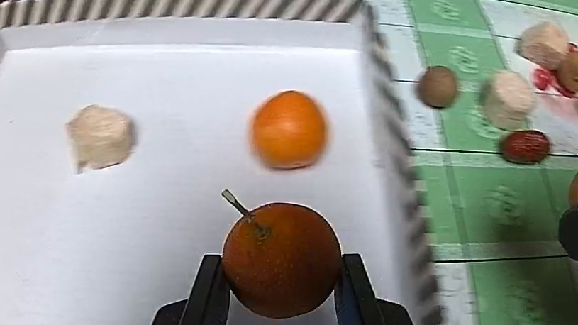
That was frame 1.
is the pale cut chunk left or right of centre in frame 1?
Left.

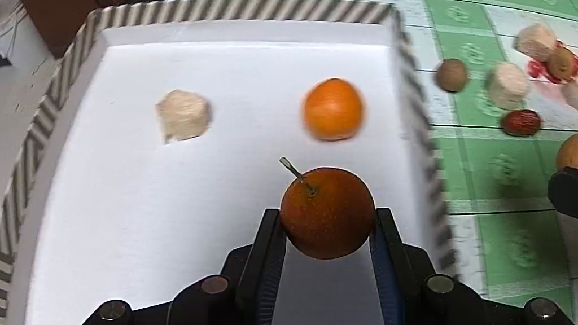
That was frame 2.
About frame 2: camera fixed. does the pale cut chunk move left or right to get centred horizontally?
Right.

